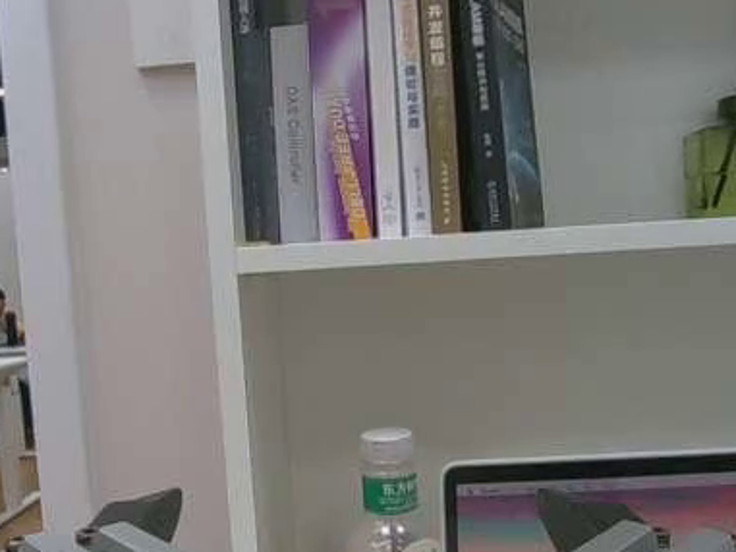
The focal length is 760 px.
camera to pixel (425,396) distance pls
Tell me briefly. 0.752 m from the camera.
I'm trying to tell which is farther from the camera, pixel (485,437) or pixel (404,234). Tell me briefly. My answer is pixel (485,437).
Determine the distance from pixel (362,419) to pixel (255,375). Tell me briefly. Around 0.214 m.
